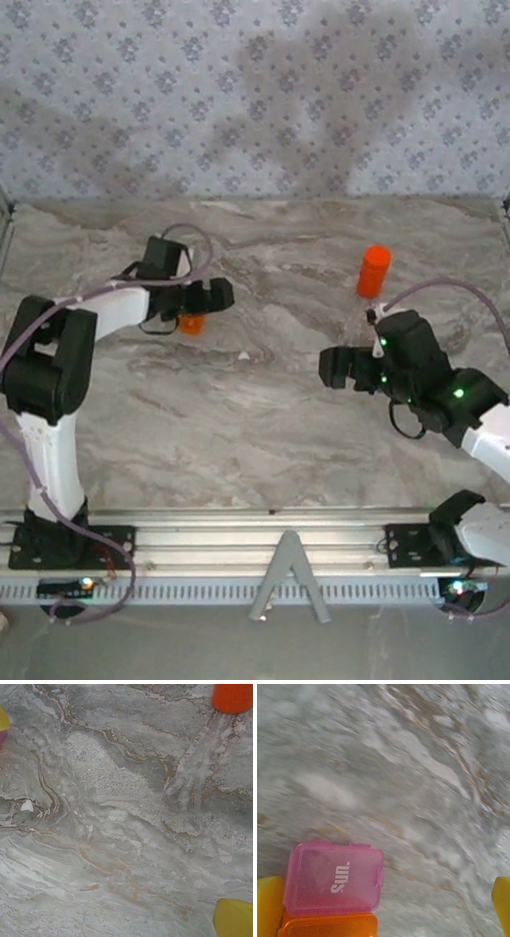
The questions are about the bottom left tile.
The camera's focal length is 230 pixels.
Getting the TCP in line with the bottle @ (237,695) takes 152 mm to the right and 93 mm up.
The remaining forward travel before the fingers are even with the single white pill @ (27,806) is 240 mm.
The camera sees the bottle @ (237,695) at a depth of 251 mm.
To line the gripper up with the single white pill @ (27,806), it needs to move 101 mm to the left.
